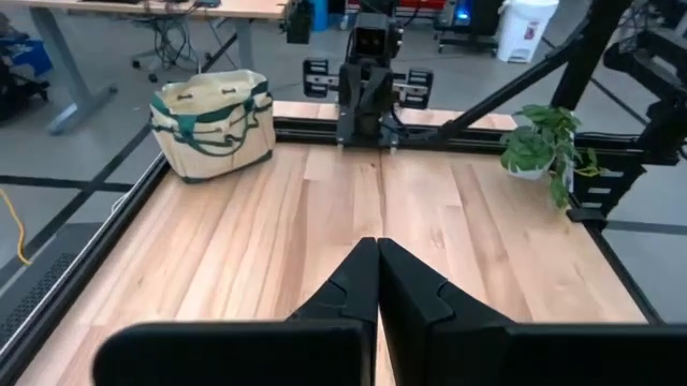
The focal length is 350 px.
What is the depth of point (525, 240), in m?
0.542
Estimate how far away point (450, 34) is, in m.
4.108
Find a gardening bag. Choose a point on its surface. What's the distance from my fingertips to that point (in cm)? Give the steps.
Where the fingertips would meet: at (378, 256), depth ~ 11.0 cm
Gardening bag: at (210, 121), depth ~ 52.7 cm
Forward = object depth - fingertip depth = 52.7 - 11.0 = 41.7 cm
Right of the fingertips ~ -21.6 cm
Down from the fingertips ~ -13.2 cm
Straight-line distance = sqrt(forward**2 + right**2 + down**2) = sqrt(41.7**2 + (-21.6)**2 + (-13.2)**2) = 48.8 cm
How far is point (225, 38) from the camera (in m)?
3.652
